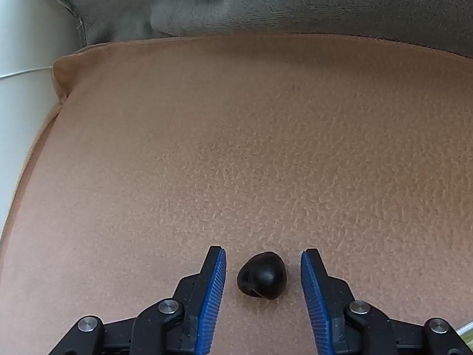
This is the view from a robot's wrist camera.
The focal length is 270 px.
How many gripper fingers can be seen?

There are two gripper fingers in view.

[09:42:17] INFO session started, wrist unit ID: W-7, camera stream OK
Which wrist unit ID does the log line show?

W-7

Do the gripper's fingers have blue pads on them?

Yes, both do.

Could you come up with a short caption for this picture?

Gripper closing in on a small dark object

Give me the width of the small dark fruit @ (262, 275), please. Round it.

approximately 2 centimetres

